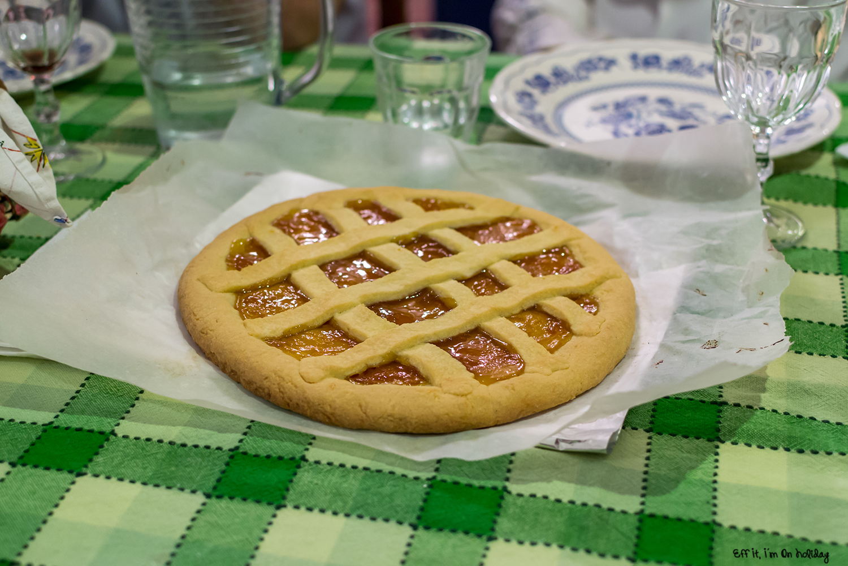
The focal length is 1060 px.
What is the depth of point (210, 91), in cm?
73.4
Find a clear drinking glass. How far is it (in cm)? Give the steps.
Pixel: (431, 76)
Edges: (374, 35), (479, 110)
Apparent size = √((479 - 374)² + (110 - 35)²) = 129 px
True size ≈ 9.2 cm
Depth = focal length · true size / apparent size = 1060 · 9.2 / 129 = 75.6 cm
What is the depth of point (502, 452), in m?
0.495
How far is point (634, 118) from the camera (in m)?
0.775
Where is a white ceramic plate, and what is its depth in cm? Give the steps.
Pixel: (632, 95)
Edges: (492, 85), (840, 110)
Apparent size = √((840 - 492)² + (110 - 85)²) = 349 px
True size ≈ 26.2 cm
Depth = focal length · true size / apparent size = 1060 · 26.2 / 349 = 79.6 cm
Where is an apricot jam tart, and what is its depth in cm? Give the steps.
Pixel: (409, 309)
Edges: (178, 295), (632, 319)
Apparent size = √((632 - 178)² + (319 - 295)²) = 455 px
True size ≈ 24.7 cm
Depth = focal length · true size / apparent size = 1060 · 24.7 / 455 = 57.5 cm
